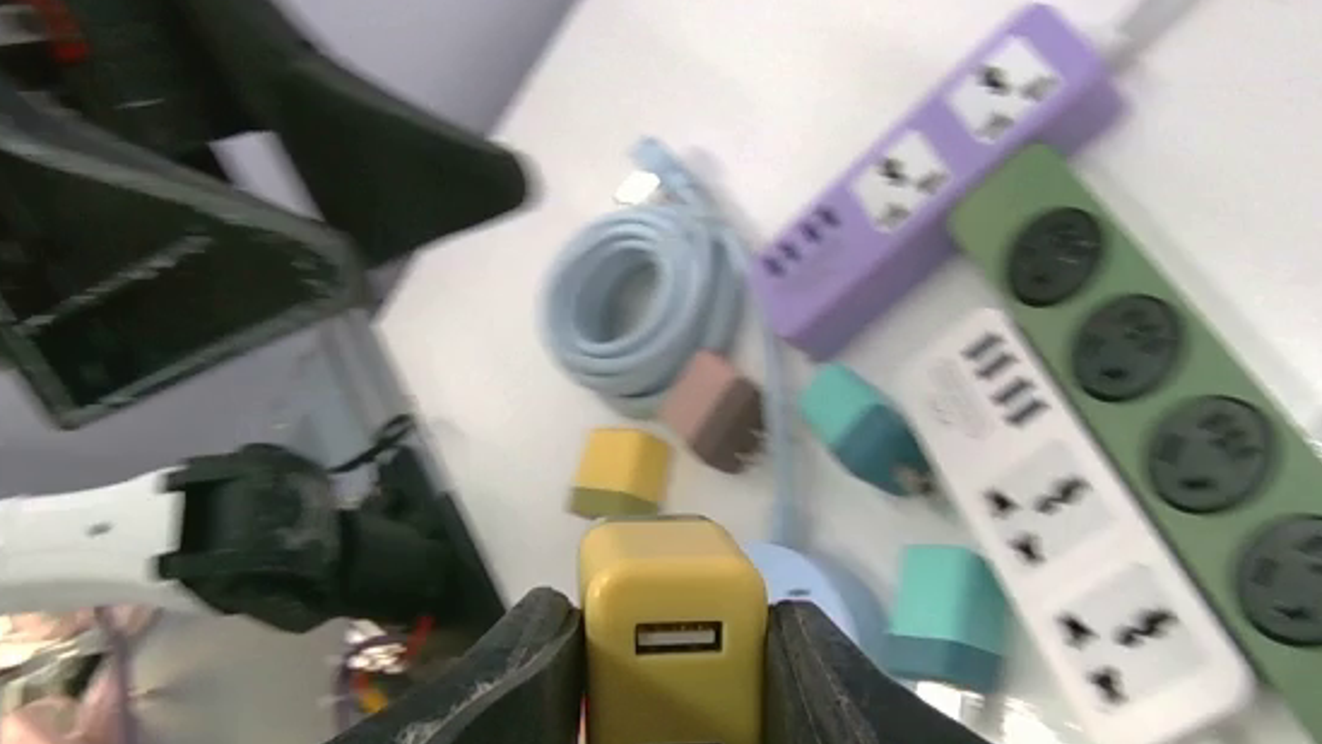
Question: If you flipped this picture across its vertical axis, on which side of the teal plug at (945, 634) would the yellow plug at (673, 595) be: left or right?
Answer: right

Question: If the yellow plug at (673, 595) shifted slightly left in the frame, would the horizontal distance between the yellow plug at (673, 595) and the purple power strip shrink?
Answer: no

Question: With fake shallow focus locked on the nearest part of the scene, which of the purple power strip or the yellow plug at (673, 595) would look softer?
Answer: the purple power strip

